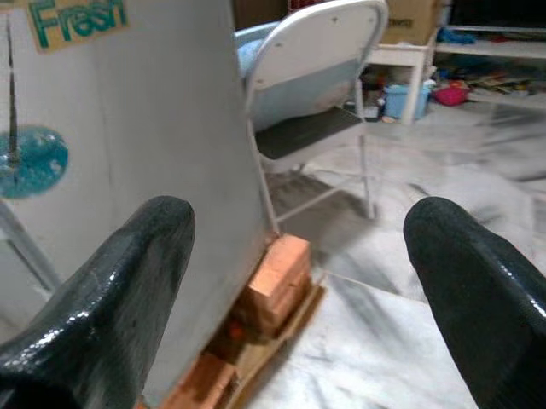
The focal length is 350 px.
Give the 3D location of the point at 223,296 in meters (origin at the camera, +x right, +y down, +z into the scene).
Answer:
(-0.107, 0.198, 0.724)

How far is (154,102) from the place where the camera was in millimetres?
447

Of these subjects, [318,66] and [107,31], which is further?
[318,66]

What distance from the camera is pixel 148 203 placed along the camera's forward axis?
0.09 m

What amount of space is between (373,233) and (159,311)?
3.768ft

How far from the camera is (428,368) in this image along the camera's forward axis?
2.708 ft

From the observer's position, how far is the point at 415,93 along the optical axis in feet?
5.36

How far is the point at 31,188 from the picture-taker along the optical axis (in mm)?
334

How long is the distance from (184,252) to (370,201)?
1.15 m

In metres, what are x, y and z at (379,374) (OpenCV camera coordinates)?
(0.252, 0.414, 0.824)

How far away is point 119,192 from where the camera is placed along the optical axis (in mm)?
424

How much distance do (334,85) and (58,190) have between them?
807mm

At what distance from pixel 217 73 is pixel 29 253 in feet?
1.22

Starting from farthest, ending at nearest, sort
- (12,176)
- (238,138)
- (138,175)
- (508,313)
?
(238,138)
(138,175)
(12,176)
(508,313)

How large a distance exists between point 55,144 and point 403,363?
85.8cm

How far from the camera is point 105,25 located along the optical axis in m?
0.36

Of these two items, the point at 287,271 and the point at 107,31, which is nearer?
the point at 107,31

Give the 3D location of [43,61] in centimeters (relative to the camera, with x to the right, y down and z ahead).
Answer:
(-21.3, -13.0, 31.7)

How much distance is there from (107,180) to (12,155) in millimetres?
105

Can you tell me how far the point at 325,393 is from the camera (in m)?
0.80

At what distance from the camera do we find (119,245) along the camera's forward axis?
0.07 metres

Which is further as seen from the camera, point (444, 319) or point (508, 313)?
point (444, 319)

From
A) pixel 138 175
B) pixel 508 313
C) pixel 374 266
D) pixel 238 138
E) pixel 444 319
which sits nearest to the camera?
pixel 508 313
